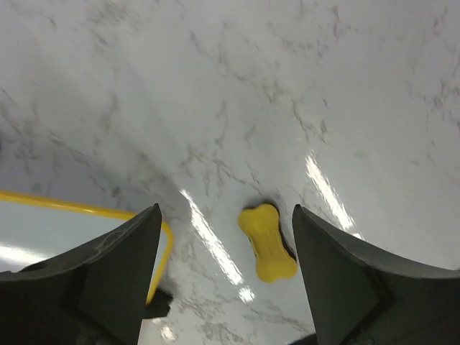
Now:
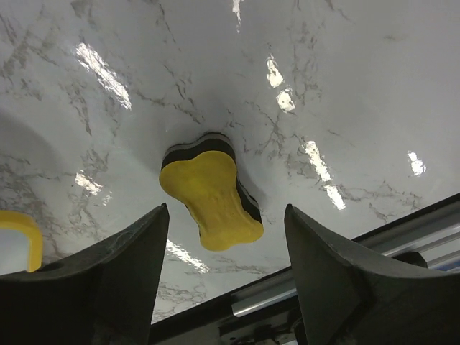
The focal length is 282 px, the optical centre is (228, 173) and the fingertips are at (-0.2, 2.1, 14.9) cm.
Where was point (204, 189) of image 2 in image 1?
[260, 229]
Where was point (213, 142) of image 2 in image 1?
[268, 203]
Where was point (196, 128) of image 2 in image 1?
[259, 197]
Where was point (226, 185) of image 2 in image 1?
[273, 226]
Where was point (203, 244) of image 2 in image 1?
[257, 273]
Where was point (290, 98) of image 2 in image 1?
[309, 184]
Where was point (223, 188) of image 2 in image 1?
[271, 229]
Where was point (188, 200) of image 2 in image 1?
[251, 235]
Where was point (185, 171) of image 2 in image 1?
[251, 216]
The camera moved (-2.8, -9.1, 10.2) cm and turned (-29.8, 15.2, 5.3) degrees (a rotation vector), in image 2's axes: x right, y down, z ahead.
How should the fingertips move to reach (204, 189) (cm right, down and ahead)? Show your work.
Same point in image 1: (260, 229)
Lens distortion: small
Without the rotation = (260, 229) rotated by (29.8, -15.2, -5.3) degrees = (181, 78)
Parallax in y = 78 - 189 = -111 px
Pixels from centre = 78 - 173 = -95 px
Depth = (focal length * move down - pixels from centre * move ahead) / parallax = (282 * (-9.1) - (-95) * 10.2) / (-111) = (-2566.2 - (-969)) / (-111) = -1597.2 / (-111) = 14.4 cm
Right of the camera = (x - centre x) * depth / focal length = (204 - 228) * 14.4 / 282 = -1.2 cm
Down from the camera = (y - centre y) * depth / focal length = (189 - 173) * 14.4 / 282 = 0.8 cm
Offset = (right, down, depth) - fingertips = (-1.2, 0.8, 14.4) - (-0.2, 2.1, 14.9) = (-1.0, -1.3, -0.5) cm
Would closing now pinch that exact spot? maybe
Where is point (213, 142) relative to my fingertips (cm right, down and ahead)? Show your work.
Same point in image 1: (268, 203)
Lens distortion: small
Without the rotation = (268, 203) rotated by (29.8, -15.2, -5.3) degrees = (187, 48)
Parallax in y = 48 - 142 = -94 px
Pixels from centre = 48 - 173 = -125 px
Depth = (focal length * move down - pixels from centre * move ahead) / parallax = (282 * (-9.1) - (-125) * 10.2) / (-94) = (-2566.2 - (-1275)) / (-94) = -1291.2 / (-94) = 13.7 cm
Right of the camera = (x - centre x) * depth / focal length = (213 - 228) * 13.7 / 282 = -0.7 cm
Down from the camera = (y - centre y) * depth / focal length = (142 - 173) * 13.7 / 282 = -1.5 cm
Offset = (right, down, depth) - fingertips = (-0.7, -1.5, 13.7) - (-0.2, 2.1, 14.9) = (-0.5, -3.6, -1.2) cm
Would closing now pinch that exact spot? no
